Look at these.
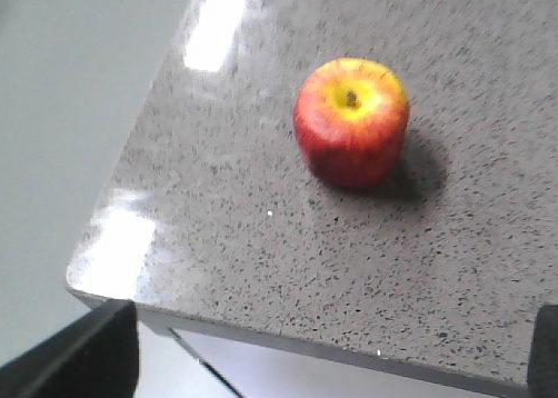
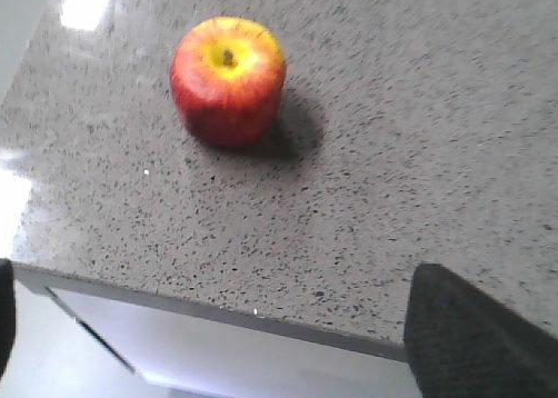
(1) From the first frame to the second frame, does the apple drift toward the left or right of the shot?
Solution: left
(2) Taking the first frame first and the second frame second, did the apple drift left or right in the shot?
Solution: left
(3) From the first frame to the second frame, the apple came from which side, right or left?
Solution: right
